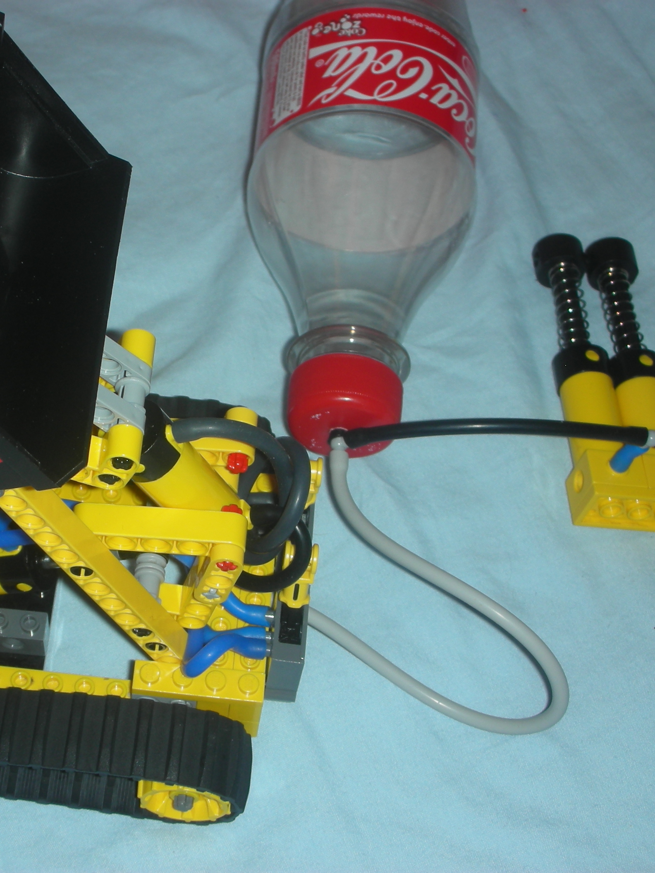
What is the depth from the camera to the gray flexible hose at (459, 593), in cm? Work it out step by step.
Opposite edges: (328, 472), (564, 713)
Real size across the line of sight: about 8.8 cm
Apparent size = sqrt((564 - 328)^2 + (713 - 472)^2) = 337 px
Focal length: about 1780 px
Depth = focal length * real size / apparent size = 1780 * 8.8 / 337 = 46.5 cm
